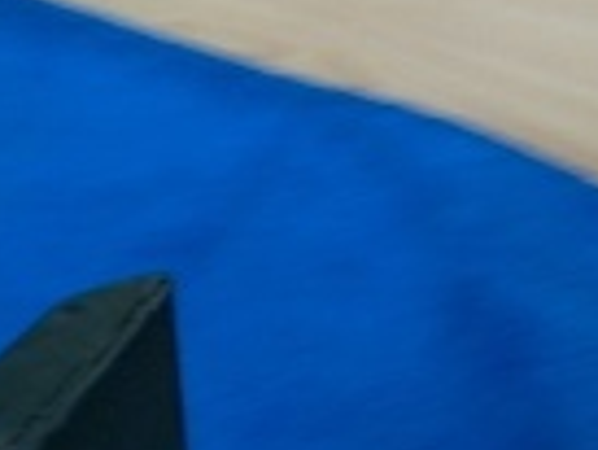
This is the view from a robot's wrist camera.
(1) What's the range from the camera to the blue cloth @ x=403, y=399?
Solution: 17.9 centimeters
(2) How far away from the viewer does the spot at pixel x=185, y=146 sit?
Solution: 23.1 centimeters
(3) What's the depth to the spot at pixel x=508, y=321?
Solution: 18.5 centimeters
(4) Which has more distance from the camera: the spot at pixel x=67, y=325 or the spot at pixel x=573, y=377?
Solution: The spot at pixel x=573, y=377
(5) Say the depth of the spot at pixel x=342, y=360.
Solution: 18.7 centimeters
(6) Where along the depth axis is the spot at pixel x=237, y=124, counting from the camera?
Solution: 23.3 centimeters
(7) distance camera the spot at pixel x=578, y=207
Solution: 19.8 centimeters
